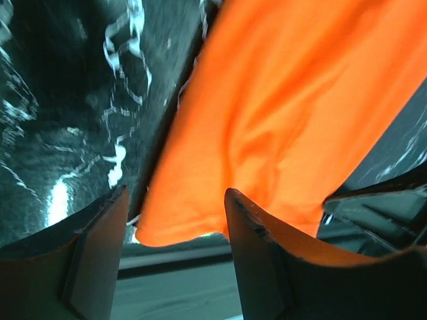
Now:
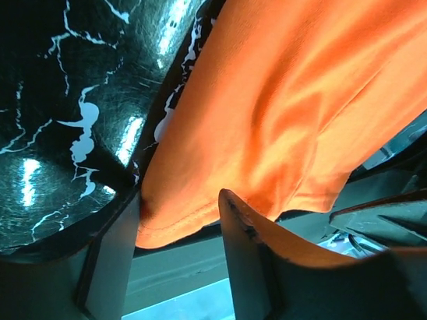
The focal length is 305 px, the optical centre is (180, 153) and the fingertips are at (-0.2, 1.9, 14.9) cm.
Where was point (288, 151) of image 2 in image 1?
[255, 174]
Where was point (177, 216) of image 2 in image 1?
[172, 220]
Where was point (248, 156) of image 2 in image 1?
[224, 177]
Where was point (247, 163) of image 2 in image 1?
[224, 183]
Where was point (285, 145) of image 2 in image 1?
[251, 169]
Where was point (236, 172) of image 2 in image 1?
[217, 190]
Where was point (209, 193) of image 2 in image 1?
[198, 208]
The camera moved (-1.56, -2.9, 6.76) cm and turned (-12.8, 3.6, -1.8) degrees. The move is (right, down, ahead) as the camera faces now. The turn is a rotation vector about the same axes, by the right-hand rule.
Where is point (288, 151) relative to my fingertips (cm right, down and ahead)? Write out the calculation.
Match in image 1: (255, 174)
Lens distortion: small
Corrected for the turn = (255, 174) rotated by (12.8, -3.6, 1.8) degrees = (236, 108)
Shift in x = 236 − 288 = -52 px
Pixels from centre = 236 − 180 = 56 px
Depth = (focal length × move right − pixels from centre × move ahead) ÷ shift = (305 × (-1.56) − 56 × 6.76) ÷ (-52) = (-475.8 − 378.56) ÷ (-52) = -854.36 ÷ (-52) = 16.4 cm
Right of the camera = (x − centre x) × depth ÷ focal length = (288 − 180) × 16.4 ÷ 305 = 5.8 cm
Down from the camera = (y − centre y) × depth ÷ focal length = (151 − 153) × 16.4 ÷ 305 = -0.1 cm
Offset = (right, down, depth) − fingertips = (5.8, -0.1, 16.4) − (-0.2, 1.9, 14.9) = (6.0, -2.0, 1.5) cm
Between the fingers? no
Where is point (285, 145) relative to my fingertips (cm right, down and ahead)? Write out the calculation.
Match in image 1: (251, 169)
Lens distortion: small
Corrected for the turn = (251, 169) rotated by (12.8, -3.6, 1.8) degrees = (232, 102)
Shift in x = 232 − 285 = -53 px
Pixels from centre = 232 − 180 = 52 px
Depth = (focal length × move right − pixels from centre × move ahead) ÷ shift = (305 × (-1.56) − 52 × 6.76) ÷ (-53) = (-475.8 − 351.52) ÷ (-53) = -827.32 ÷ (-53) = 15.6 cm
Right of the camera = (x − centre x) × depth ÷ focal length = (285 − 180) × 15.6 ÷ 305 = 5.4 cm
Down from the camera = (y − centre y) × depth ÷ focal length = (145 − 153) × 15.6 ÷ 305 = -0.4 cm
Offset = (right, down, depth) − fingertips = (5.4, -0.4, 15.6) − (-0.2, 1.9, 14.9) = (5.6, -2.3, 0.7) cm
Between the fingers? no
